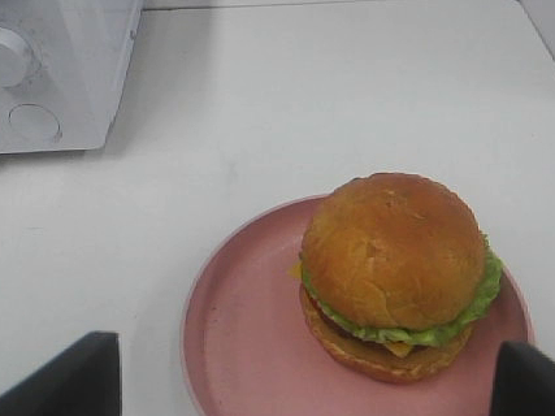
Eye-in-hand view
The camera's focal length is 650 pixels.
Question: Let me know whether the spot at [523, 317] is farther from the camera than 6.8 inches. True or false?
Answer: true

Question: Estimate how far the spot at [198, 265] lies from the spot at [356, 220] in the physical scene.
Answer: They're about 6.0 inches apart.

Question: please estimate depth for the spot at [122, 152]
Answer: About 21.1 inches from the camera.

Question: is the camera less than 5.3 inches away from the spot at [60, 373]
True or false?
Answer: true

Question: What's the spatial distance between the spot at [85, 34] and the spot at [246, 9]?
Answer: They're about 9.4 inches apart.

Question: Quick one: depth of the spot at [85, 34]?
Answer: The spot at [85, 34] sits about 19.1 inches away.

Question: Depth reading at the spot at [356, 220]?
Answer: Looks like 12.7 inches.

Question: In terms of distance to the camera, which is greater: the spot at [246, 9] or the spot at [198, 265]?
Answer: That's the spot at [246, 9].

